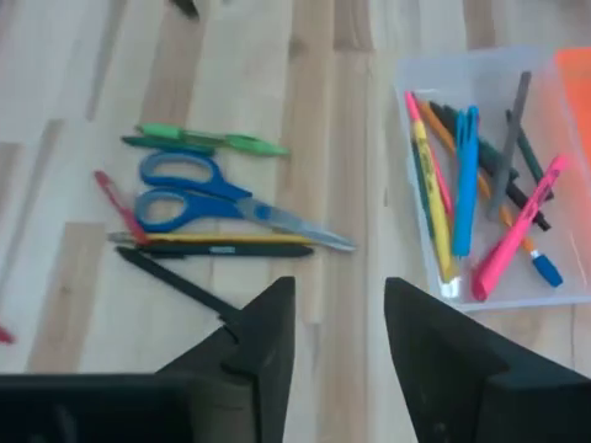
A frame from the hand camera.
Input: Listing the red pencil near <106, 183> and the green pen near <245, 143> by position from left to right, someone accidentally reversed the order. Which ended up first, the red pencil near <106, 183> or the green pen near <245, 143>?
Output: the green pen
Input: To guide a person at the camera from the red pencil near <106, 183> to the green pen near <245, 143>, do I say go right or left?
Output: right
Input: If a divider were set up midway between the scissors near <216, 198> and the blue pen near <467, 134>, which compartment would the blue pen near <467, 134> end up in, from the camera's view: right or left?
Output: right
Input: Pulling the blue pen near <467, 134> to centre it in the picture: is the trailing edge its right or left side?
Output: right
